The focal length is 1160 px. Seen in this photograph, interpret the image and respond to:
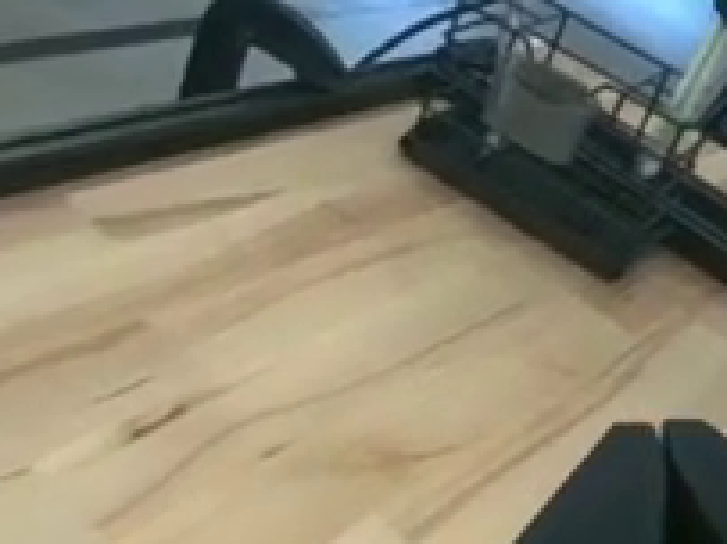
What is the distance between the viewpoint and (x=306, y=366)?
0.505 meters

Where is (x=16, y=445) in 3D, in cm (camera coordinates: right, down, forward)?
(-11.7, 6.0, 42.8)

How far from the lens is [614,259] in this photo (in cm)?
63.4

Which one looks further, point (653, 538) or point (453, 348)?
point (453, 348)

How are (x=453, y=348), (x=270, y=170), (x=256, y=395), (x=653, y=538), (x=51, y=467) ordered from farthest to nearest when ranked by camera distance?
(x=270, y=170) → (x=453, y=348) → (x=256, y=395) → (x=51, y=467) → (x=653, y=538)

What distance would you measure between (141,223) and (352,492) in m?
0.179

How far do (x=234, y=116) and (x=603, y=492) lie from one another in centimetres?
57.6

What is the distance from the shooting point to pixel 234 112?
25.56 inches

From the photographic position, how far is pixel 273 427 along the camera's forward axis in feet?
1.542

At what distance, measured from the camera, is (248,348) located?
0.506 meters

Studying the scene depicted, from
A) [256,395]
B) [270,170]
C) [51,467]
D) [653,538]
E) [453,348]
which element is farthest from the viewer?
[270,170]

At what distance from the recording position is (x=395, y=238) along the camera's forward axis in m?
0.610

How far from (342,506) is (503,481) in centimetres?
7.4

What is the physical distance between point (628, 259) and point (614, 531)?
0.573m

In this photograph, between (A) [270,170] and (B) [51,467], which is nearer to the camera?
(B) [51,467]

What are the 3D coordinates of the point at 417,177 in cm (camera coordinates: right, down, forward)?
(3.3, -5.5, 67.4)

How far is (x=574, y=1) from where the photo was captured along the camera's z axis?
145.69 inches

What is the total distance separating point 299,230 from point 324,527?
0.195m

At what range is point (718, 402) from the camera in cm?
56.9

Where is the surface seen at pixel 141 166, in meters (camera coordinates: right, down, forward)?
(-0.106, -0.052, 0.599)

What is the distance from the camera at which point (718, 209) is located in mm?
717

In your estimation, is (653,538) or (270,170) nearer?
(653,538)

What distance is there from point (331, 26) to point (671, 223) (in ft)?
7.829
